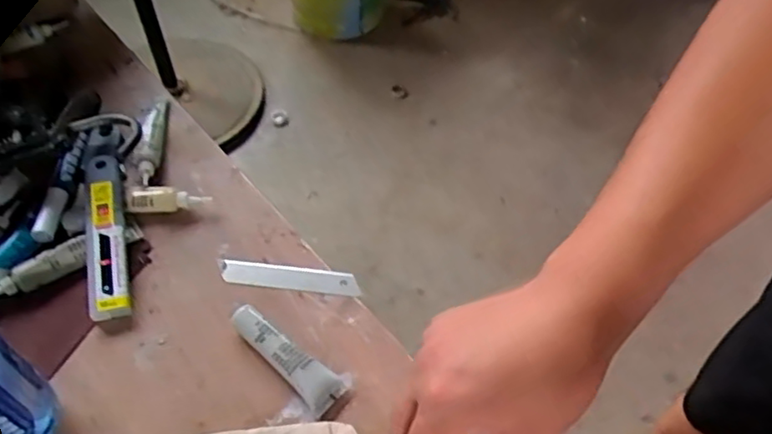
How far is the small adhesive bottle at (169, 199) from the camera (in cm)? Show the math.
Endpoints: (125, 199), (212, 199)
Real span: about 6.7 cm
Span in pixels = 212 - 125 = 87 px
Focal length: about 650 px
Distance = focal length * real span / span in pixels = 650 * 6.7 / 87 = 50.1 cm
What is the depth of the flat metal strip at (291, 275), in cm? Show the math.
Endpoints: (221, 270), (358, 285)
Real span: about 10.0 cm
Span in pixels = sqrt((358 - 221)^2 + (285 - 270)^2) = 138 px
Distance = focal length * real span / span in pixels = 650 * 10.0 / 138 = 47.1 cm
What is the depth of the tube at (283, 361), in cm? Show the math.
Endpoints: (244, 304), (338, 411)
Real span: about 9.3 cm
Span in pixels = sqrt((338 - 244)^2 + (411 - 304)^2) = 142 px
Distance = focal length * real span / span in pixels = 650 * 9.3 / 142 = 42.6 cm
